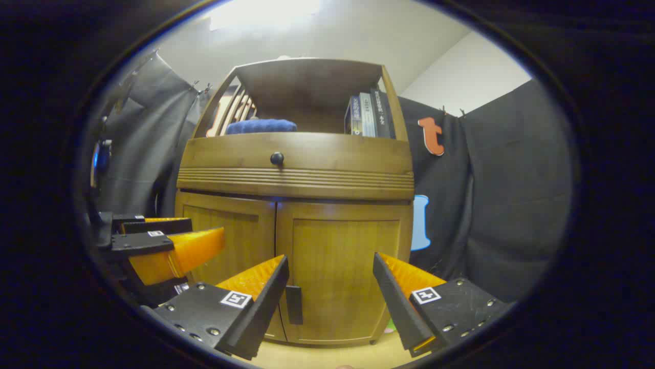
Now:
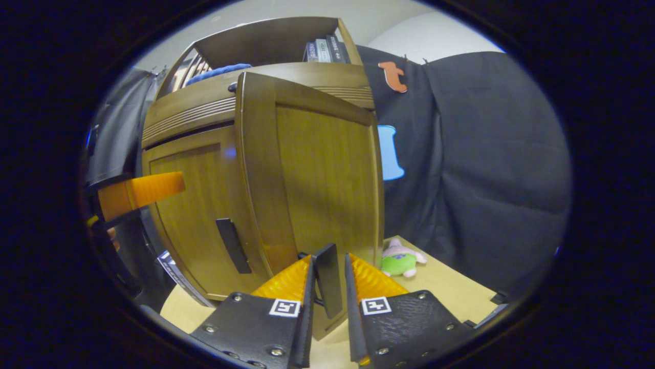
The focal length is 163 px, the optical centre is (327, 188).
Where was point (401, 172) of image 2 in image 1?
[427, 242]
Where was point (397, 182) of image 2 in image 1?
[422, 251]
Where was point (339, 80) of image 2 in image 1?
[383, 164]
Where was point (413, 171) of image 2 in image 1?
[439, 242]
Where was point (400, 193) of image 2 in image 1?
[423, 262]
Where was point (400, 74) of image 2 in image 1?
[438, 132]
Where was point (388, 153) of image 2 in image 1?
[418, 225]
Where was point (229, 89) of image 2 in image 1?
[272, 159]
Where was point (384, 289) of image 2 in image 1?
on the gripper
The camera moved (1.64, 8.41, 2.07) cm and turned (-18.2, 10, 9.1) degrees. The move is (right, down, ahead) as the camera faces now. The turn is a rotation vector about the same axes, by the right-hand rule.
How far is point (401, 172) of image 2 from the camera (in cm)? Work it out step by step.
Same point in image 1: (427, 242)
Lens distortion: too large to triangulate
Estimated depth ≈ 75.0 cm
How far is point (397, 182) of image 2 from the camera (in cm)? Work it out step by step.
Same point in image 1: (422, 251)
Lens distortion: too large to triangulate
Estimated depth ≈ 77.0 cm
